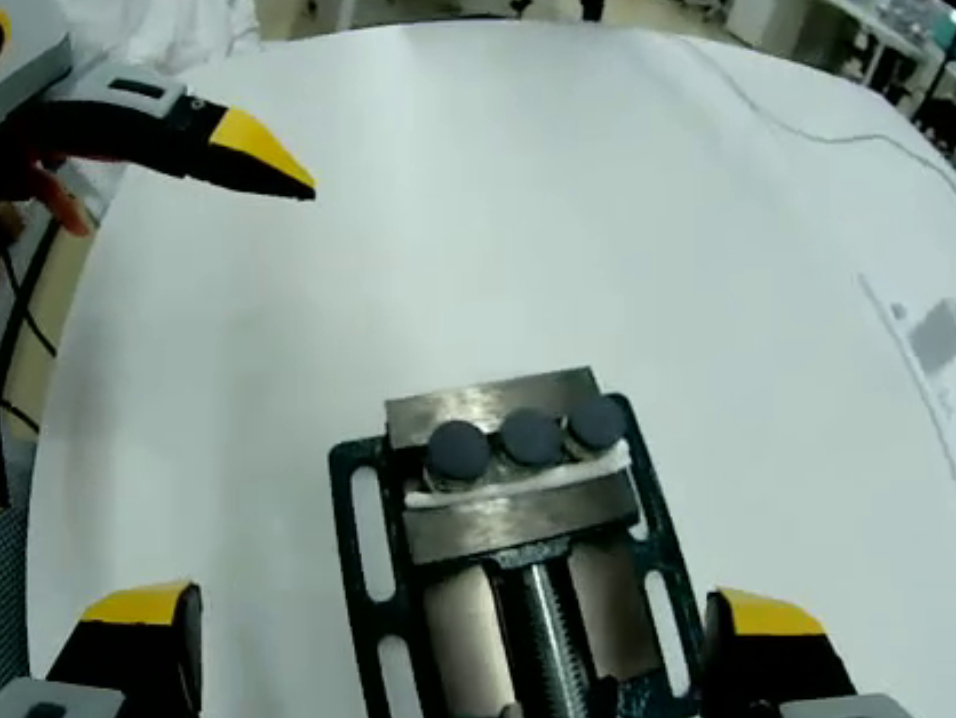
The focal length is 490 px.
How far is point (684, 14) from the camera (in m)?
2.63
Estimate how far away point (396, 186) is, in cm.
29.6
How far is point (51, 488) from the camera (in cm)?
19.2
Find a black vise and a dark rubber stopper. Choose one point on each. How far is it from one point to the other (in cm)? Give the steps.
Black vise: pixel (472, 689), depth ≈ 13.4 cm
Dark rubber stopper: pixel (458, 451), depth ≈ 13.9 cm
Gap in the image plane ≈ 8.2 cm
Depth gap = 13.9 - 13.4 = 0.5 cm
Distance = sqrt(gap in the image plane^2 + depth gap^2) = sqrt(8.2^2 + 0.5^2) = 8.2 cm
